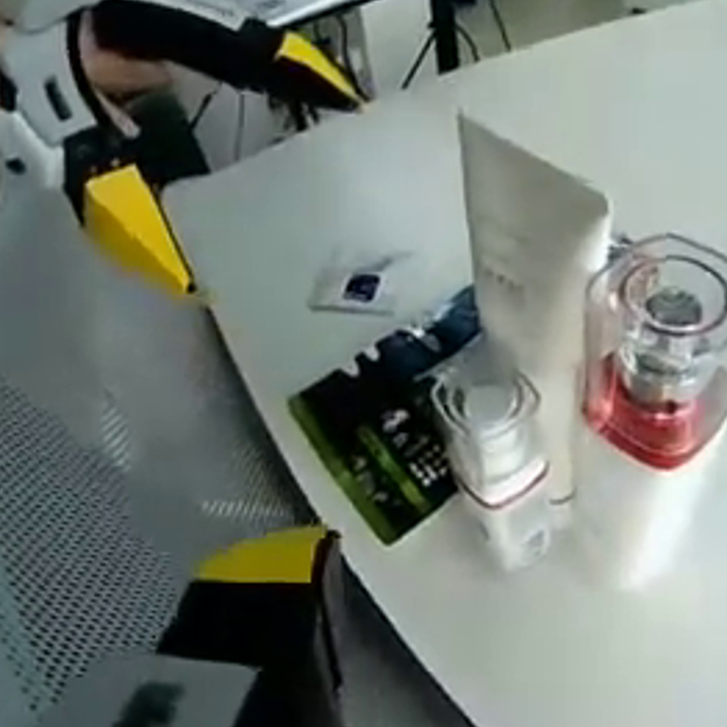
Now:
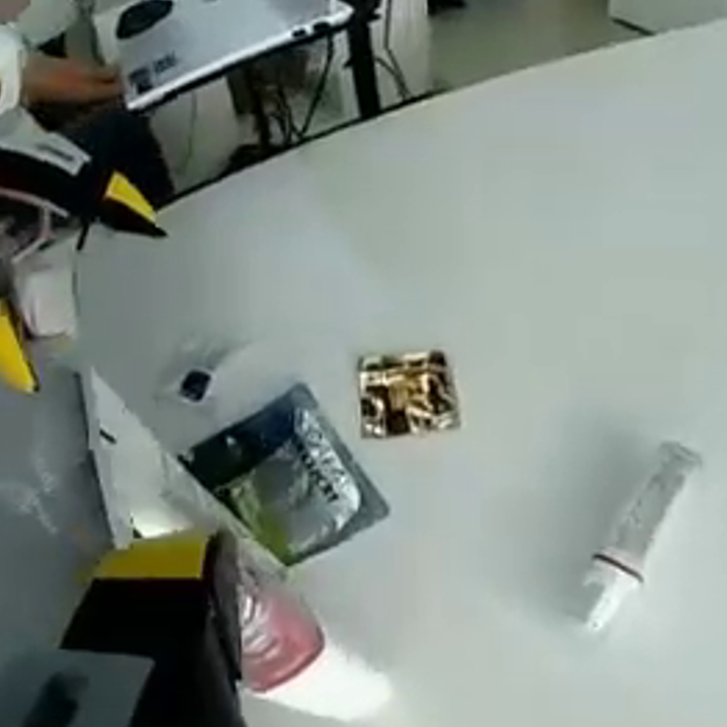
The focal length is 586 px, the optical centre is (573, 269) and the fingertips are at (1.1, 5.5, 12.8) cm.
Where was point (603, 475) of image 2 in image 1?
out of view
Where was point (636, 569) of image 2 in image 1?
out of view
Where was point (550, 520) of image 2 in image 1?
out of view
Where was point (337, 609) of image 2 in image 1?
[569, 447]
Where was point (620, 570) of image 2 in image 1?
out of view
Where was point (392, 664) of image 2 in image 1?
[640, 495]
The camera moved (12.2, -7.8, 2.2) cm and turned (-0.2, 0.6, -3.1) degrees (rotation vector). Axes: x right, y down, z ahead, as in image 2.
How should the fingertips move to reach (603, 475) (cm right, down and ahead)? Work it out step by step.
Match in image 1: out of view, so can't triangulate
Depth ≈ 32.8 cm
Right of the camera ≈ 1.7 cm
Down from the camera ≈ 12.1 cm
From the fingertips = (right, down, depth) − fingertips = (1.7, 12.1, 32.8) − (1.1, 5.5, 12.8) = (0.6, 6.6, 20.0) cm
Would closing now pinch that exact spot? no
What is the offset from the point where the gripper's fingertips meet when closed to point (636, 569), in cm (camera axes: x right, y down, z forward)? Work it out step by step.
Match in image 1: out of view, so can't triangulate
Depth ≈ 25.8 cm
Right of the camera ≈ 3.1 cm
Down from the camera ≈ 14.7 cm
From the fingertips = (right, down, depth) − fingertips = (3.1, 14.7, 25.8) − (1.1, 5.5, 12.8) = (2.0, 9.2, 13.0) cm
Would closing now pinch that exact spot? no
